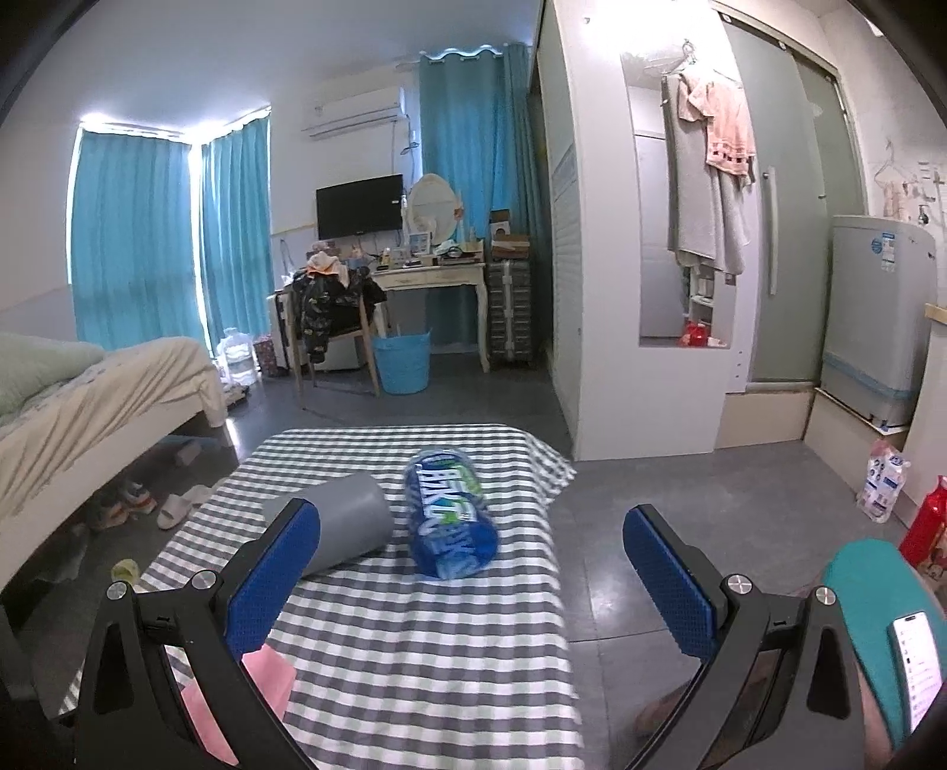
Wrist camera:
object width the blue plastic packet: 6.0 centimetres.
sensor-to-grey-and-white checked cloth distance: 18.4 centimetres.
